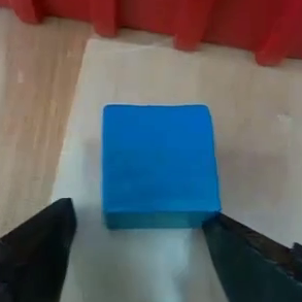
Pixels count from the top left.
Depth comparison between point (297,112) and the blue block at (160,163): which is farther? Answer: Point (297,112).
Depth comparison between point (82,292) and point (170,59): which is farther? Answer: Point (170,59).
Depth comparison between point (257,141) and point (112,168): which is farther? Answer: Point (257,141).
Would you say point (138,31) sits under 5.6 cm away from the camera? Yes or no? Answer: No.
What depth would a depth sensor at the camera report for point (127,17)? Give it in centimetres. Answer: 12.7 cm.
What distance separates point (127,17) from the blue block at (160,163)? Give it in centimetres. Answer: 6.5 cm.
